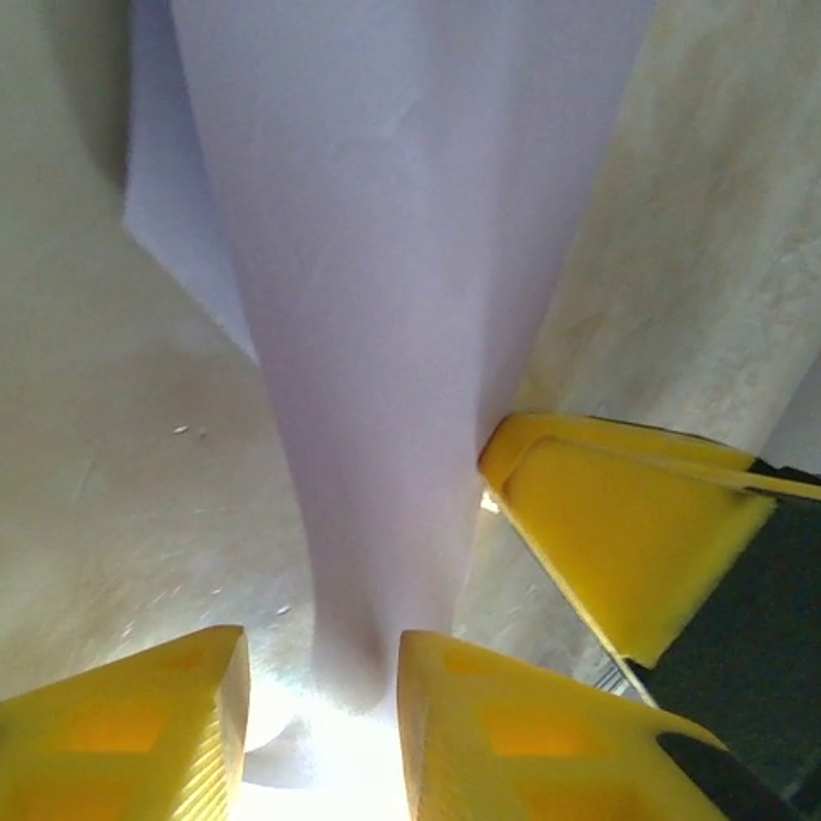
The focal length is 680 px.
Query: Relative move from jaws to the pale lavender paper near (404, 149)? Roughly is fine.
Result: 10 millimeters right, 65 millimeters up and 26 millimeters forward, gripper frame.
